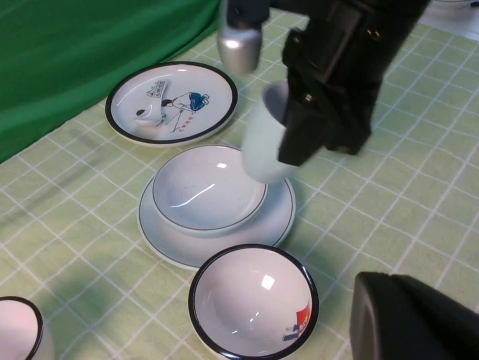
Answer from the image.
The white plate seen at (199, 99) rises 2.1 cm from the work surface.
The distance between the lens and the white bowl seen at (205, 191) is 53.8 cm.
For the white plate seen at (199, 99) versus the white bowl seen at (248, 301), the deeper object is the white plate.
